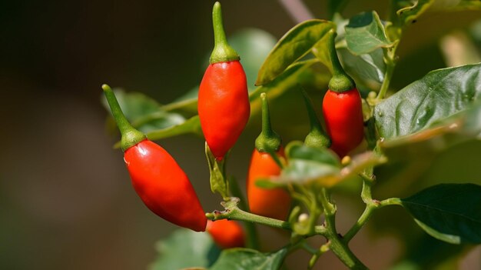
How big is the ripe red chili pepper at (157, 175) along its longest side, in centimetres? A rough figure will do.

5 centimeters.

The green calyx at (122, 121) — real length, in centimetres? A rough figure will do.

2 centimeters.

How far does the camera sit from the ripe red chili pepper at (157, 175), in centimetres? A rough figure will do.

27 centimeters.

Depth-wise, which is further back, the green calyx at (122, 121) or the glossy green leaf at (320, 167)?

The green calyx.

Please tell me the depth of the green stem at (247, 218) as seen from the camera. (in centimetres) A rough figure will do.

28 centimeters.

